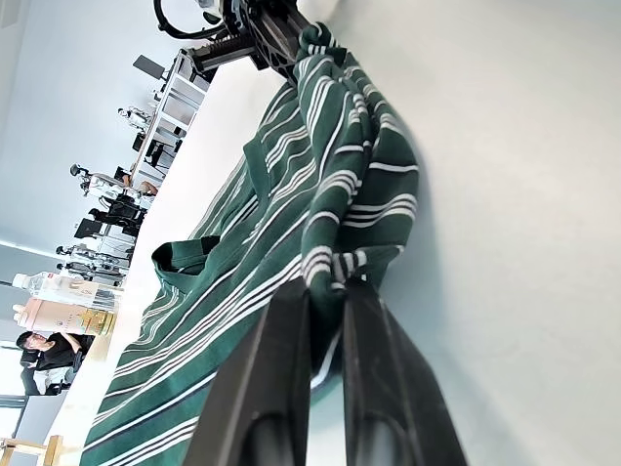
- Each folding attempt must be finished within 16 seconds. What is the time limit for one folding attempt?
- The limit is 16 seconds per attempt.
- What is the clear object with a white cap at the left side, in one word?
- Bottle
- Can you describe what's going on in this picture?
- A dark gripper in the foreground is pinching a green garment with white stripes on a white surface, while another robotic gripper holds it at the far end. In the tilted background there are bottles, more robotic equipment and a person in dark clothes sitting down.
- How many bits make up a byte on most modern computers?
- Eight bits
- Distance of the point at 334,242 from the lens? Give it in cm. A rough figure will do. Format: JSON
- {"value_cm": 9}
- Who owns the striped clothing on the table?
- I can't tell who owns it from a photo.
